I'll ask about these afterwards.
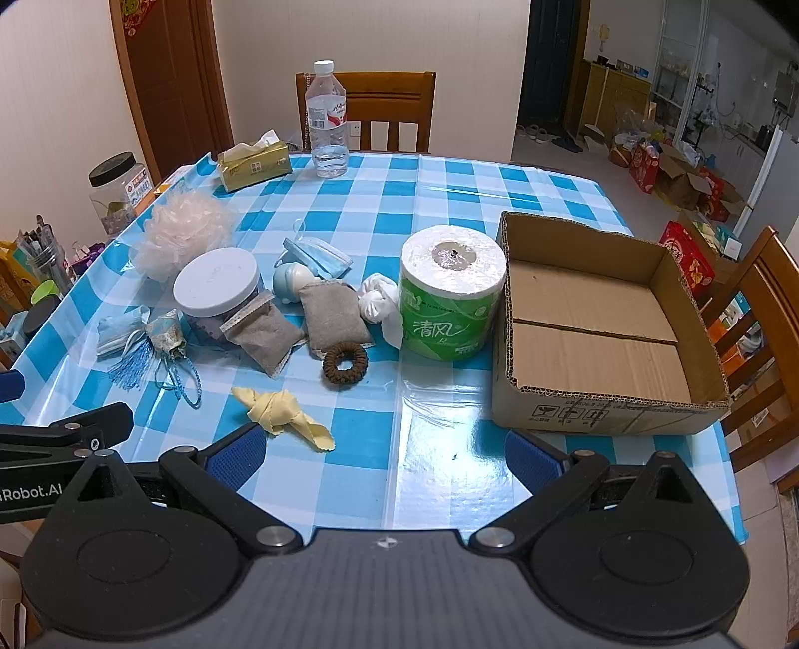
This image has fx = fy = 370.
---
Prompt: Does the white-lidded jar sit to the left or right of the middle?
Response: left

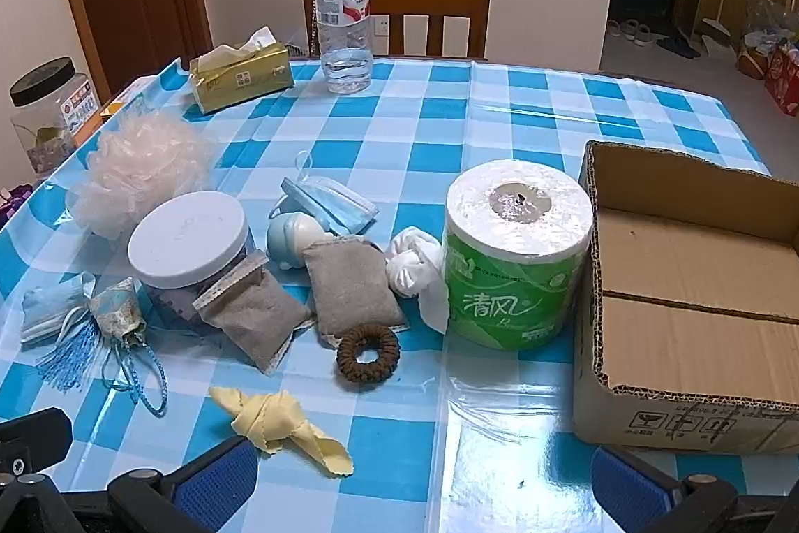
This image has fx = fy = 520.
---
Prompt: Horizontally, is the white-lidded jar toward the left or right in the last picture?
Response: left

